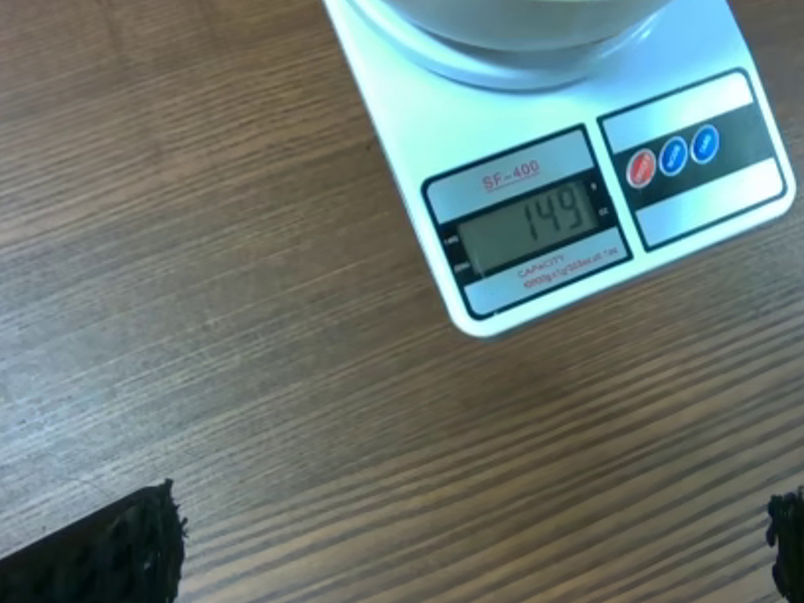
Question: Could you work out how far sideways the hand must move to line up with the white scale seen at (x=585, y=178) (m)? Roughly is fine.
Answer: Right by 0.04 metres

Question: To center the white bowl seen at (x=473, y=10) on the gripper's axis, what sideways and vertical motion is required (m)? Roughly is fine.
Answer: Left by 0.01 metres, up by 0.07 metres

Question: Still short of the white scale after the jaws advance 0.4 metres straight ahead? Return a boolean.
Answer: False

